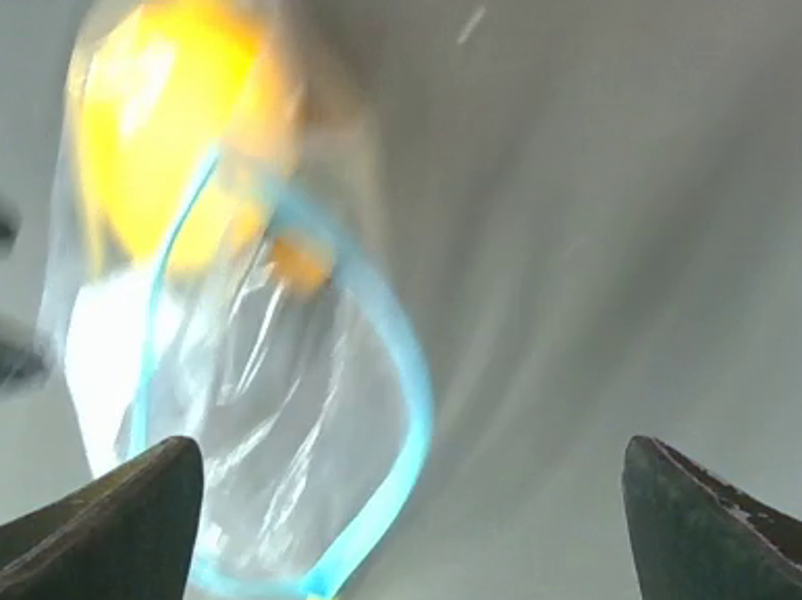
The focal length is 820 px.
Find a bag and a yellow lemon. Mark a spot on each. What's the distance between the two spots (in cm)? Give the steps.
Bag: pixel (277, 320), depth ~ 29.8 cm
Yellow lemon: pixel (190, 82), depth ~ 22.9 cm
Offset in the image plane ~ 6.7 cm
Depth offset = 29.8 - 22.9 = 6.9 cm
Distance = sqrt(offset in the image plane**2 + depth offset**2) = sqrt(6.7**2 + 6.9**2) = 9.6 cm
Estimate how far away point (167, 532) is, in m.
0.126
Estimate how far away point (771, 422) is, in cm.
24.1
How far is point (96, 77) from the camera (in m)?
0.239
